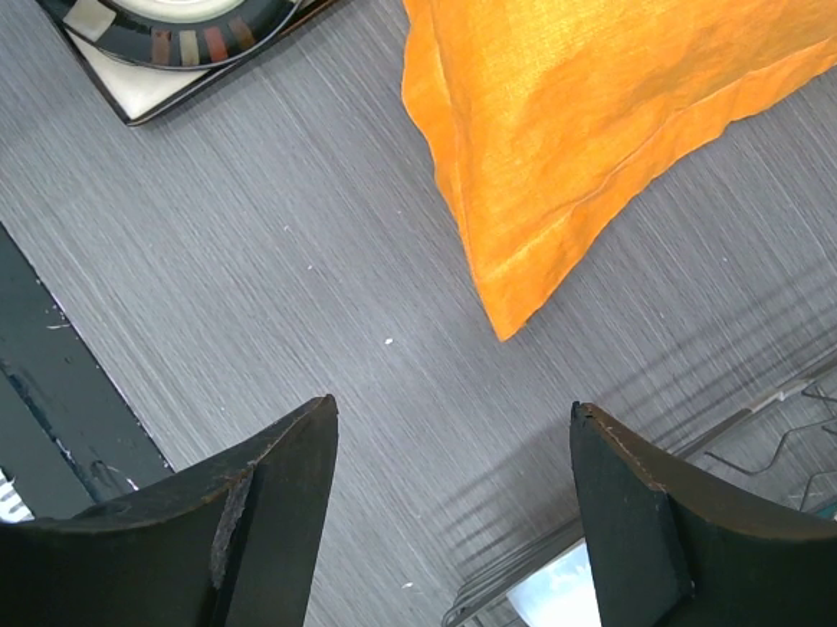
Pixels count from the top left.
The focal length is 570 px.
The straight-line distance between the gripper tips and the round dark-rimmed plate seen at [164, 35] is 39 cm.
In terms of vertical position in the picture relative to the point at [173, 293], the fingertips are further down.
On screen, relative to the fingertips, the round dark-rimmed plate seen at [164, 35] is higher.
